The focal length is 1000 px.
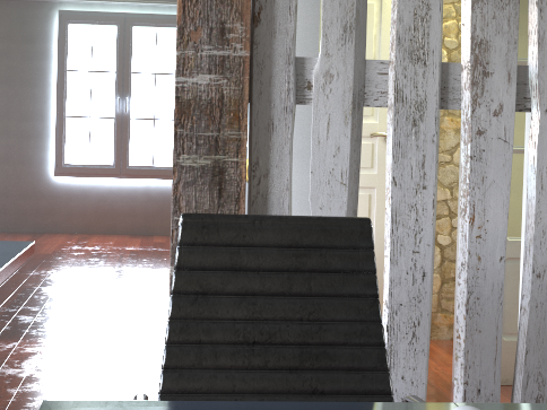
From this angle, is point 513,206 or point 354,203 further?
point 513,206

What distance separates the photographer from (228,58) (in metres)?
2.40

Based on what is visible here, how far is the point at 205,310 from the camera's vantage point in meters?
2.11

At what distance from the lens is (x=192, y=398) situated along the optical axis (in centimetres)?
206

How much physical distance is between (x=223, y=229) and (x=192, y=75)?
46 cm

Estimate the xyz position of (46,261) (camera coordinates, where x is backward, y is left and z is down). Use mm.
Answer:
(-9319, 2115, 526)

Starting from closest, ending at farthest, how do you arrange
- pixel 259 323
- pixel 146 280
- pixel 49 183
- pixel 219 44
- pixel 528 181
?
1. pixel 259 323
2. pixel 219 44
3. pixel 528 181
4. pixel 146 280
5. pixel 49 183

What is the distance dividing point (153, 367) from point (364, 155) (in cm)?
184

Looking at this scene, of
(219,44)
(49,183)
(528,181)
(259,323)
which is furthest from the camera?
(49,183)

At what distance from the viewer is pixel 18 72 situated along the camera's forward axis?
1186 cm

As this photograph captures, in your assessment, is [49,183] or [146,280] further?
[49,183]

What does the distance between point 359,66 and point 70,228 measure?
994 centimetres

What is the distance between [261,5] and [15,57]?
996 cm

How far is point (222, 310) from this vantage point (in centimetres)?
212

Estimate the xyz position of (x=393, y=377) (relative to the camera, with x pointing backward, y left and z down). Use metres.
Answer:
(-2.54, -0.30, 0.43)

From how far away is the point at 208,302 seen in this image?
212cm

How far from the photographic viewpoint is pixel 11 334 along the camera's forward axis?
5.88m

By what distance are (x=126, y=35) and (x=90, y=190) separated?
1.91m

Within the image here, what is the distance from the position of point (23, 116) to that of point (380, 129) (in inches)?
273

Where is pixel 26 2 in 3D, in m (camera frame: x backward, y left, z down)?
(-11.81, 2.95, -2.42)

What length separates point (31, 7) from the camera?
11820 mm

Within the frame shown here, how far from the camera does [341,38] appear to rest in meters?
2.47

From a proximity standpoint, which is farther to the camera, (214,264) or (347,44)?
(347,44)
